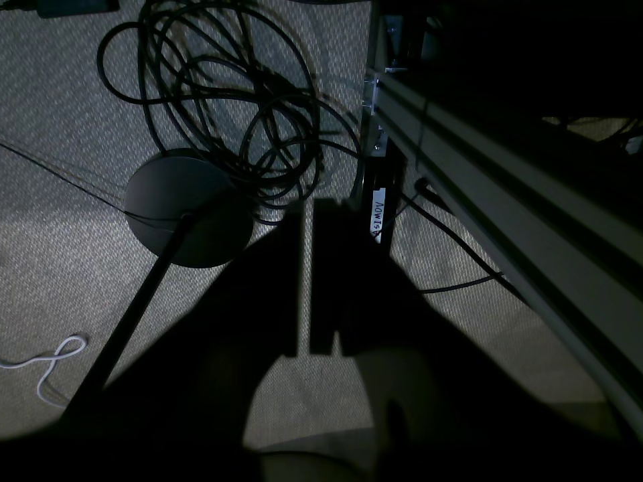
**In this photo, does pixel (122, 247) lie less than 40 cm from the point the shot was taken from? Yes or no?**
No

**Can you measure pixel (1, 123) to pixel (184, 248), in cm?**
Pixel (1, 123) and pixel (184, 248) sit about 38.2 cm from each other.

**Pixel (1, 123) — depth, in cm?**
The camera sees pixel (1, 123) at a depth of 64.5 cm.

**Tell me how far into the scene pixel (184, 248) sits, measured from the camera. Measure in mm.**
In this image, the depth of pixel (184, 248) is roughly 779 mm.

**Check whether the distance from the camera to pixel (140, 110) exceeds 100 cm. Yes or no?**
No

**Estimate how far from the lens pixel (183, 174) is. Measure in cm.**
Looking through the camera, pixel (183, 174) is about 70.2 cm away.

